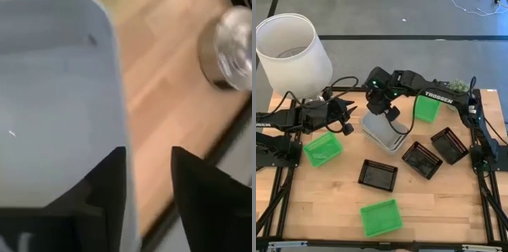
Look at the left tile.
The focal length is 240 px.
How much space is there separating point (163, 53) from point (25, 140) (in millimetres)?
222

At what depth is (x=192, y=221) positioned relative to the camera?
7.9cm

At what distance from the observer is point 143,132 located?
1.104 feet

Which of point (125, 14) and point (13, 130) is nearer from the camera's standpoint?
point (13, 130)

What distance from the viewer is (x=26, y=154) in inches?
10.12

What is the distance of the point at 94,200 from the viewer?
6.4 centimetres

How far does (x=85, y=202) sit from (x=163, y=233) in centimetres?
32.3

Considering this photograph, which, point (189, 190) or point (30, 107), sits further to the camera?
point (30, 107)

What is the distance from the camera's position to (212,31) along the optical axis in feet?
1.189

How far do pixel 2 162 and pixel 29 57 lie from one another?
11.3 centimetres

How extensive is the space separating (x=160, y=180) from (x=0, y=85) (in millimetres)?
241

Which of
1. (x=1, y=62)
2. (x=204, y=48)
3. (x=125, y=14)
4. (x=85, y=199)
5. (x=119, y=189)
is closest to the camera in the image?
(x=85, y=199)

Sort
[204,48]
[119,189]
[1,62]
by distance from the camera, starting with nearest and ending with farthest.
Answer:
1. [119,189]
2. [1,62]
3. [204,48]

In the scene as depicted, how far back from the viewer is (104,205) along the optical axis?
0.200ft

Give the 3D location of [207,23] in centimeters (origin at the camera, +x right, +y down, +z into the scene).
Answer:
(13.0, -16.4, 38.4)

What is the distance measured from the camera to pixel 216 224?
6.4 centimetres

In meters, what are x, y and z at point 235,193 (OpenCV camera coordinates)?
(0.031, 0.019, 0.068)

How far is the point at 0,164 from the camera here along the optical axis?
25.1 cm

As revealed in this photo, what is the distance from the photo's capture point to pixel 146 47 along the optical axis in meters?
0.335

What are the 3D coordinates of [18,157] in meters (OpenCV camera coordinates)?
(-0.114, 0.033, 0.255)

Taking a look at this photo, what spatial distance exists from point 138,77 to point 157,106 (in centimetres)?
4.9

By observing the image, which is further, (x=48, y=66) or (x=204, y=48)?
(x=204, y=48)

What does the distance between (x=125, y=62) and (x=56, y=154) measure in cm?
14.9
